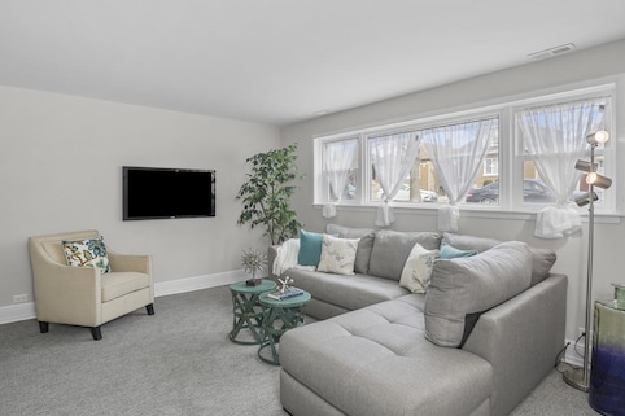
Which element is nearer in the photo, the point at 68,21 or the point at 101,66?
the point at 68,21

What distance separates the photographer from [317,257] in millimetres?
4243

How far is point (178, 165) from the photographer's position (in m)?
5.08

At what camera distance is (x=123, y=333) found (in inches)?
144

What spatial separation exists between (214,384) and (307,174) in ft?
11.6

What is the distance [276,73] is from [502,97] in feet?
6.99

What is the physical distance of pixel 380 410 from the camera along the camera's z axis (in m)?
1.62

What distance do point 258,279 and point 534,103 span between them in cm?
300

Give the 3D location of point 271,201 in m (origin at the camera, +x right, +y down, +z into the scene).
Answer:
(-0.56, -0.10, 5.07)

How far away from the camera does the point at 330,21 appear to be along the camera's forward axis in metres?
2.39

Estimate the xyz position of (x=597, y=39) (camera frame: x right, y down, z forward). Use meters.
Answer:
(2.13, -1.26, 2.59)

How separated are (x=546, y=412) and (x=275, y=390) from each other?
67.3 inches

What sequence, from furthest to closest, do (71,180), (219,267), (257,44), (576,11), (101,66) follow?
1. (219,267)
2. (71,180)
3. (101,66)
4. (257,44)
5. (576,11)

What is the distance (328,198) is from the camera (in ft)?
18.2

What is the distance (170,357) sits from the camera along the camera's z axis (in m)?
3.11

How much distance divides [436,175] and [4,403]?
4084mm

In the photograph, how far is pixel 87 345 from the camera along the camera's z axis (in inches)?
134

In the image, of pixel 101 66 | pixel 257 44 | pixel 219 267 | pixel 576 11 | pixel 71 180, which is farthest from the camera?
pixel 219 267

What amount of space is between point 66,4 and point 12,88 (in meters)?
2.47

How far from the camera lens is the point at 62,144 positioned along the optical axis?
4260mm

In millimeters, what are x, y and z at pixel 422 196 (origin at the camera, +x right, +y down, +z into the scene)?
(1293, -143, 4234)

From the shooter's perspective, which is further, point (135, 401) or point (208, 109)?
point (208, 109)

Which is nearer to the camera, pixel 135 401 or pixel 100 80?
pixel 135 401
